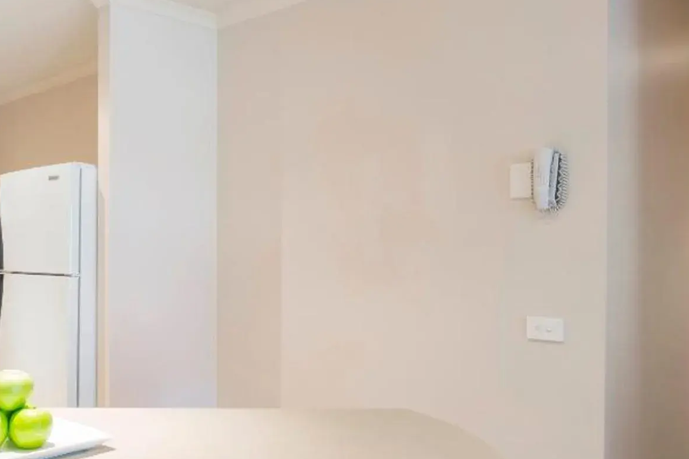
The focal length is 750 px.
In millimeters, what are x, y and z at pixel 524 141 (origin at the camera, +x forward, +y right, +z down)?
(2487, 551, -272)

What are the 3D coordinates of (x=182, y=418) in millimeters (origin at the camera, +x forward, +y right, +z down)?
(1437, -324, 376)

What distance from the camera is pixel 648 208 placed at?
263 cm

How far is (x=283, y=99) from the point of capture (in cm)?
315

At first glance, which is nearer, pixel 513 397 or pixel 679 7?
pixel 513 397

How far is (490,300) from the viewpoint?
254cm

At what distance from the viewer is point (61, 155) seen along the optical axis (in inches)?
175

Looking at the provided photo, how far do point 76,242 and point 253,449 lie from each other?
200cm

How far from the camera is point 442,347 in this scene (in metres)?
2.65

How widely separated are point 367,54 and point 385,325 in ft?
3.33

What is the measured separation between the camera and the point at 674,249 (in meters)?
2.87

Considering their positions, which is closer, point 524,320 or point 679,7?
point 524,320

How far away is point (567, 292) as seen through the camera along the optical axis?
7.83 feet

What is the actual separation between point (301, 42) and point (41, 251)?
141cm

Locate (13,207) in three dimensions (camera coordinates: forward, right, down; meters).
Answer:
(3.33, -1.55, -0.10)

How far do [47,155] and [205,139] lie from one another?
1693 millimetres

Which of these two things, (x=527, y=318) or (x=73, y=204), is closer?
(x=527, y=318)

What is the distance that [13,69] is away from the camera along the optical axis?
14.1ft

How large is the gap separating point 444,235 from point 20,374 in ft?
5.62

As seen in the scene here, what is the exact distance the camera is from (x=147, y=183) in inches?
124

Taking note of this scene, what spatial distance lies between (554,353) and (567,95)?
79 cm
